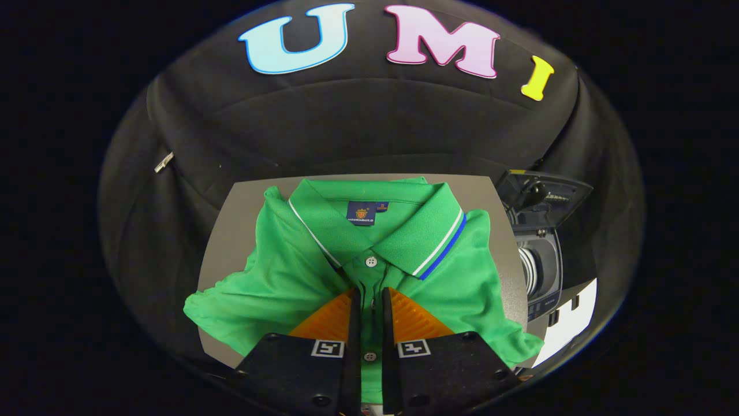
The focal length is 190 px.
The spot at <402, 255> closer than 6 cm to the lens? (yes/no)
No.

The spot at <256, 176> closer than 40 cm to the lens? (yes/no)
No.

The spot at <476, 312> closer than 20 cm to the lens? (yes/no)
Yes.

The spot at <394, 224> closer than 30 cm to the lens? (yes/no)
Yes.

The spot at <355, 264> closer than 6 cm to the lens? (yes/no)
No.

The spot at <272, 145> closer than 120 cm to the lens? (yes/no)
Yes.

